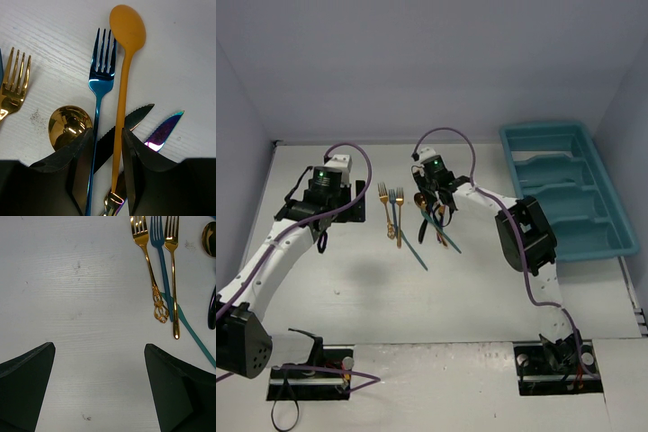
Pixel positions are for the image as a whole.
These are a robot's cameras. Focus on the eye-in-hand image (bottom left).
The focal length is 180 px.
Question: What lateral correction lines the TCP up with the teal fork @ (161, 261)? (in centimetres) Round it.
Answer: right 10 cm

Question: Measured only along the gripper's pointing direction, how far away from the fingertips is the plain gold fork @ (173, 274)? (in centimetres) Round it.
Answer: 18 cm

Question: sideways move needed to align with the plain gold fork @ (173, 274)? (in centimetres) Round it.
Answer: right 12 cm

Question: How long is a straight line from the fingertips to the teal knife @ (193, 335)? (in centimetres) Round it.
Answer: 23 cm

